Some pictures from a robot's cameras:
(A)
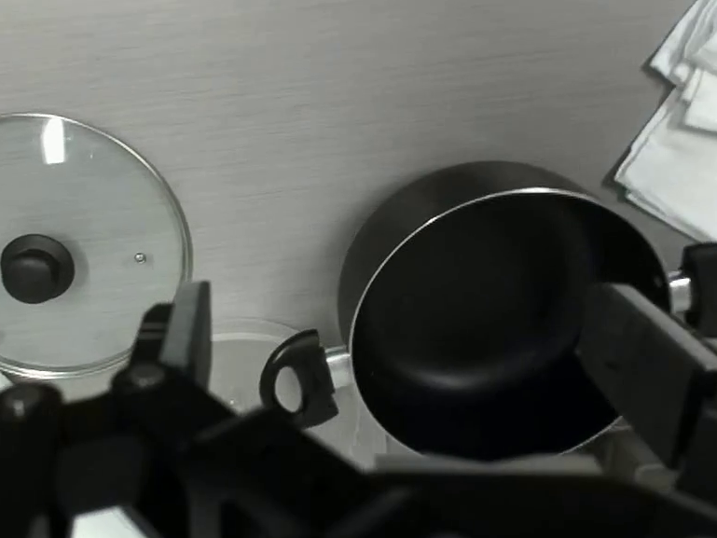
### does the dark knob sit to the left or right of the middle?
left

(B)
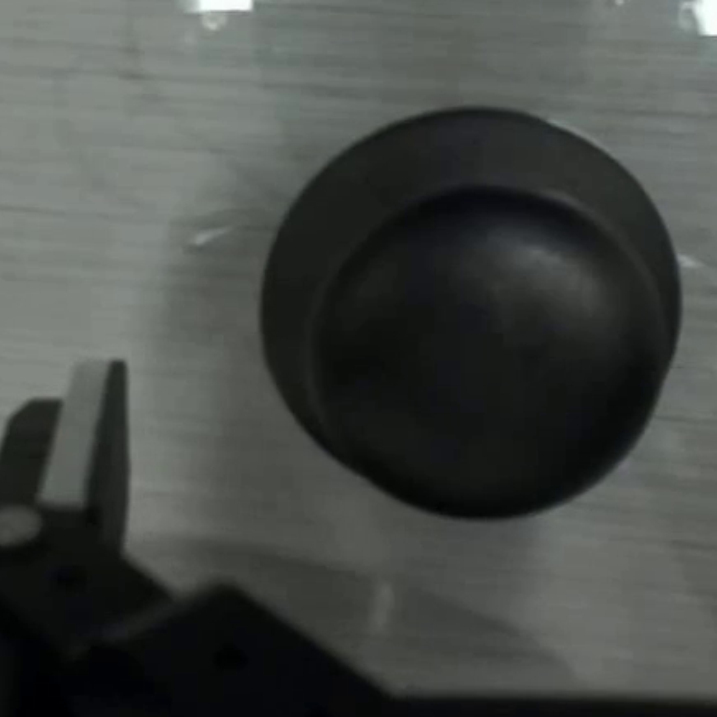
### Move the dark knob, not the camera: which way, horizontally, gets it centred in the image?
left

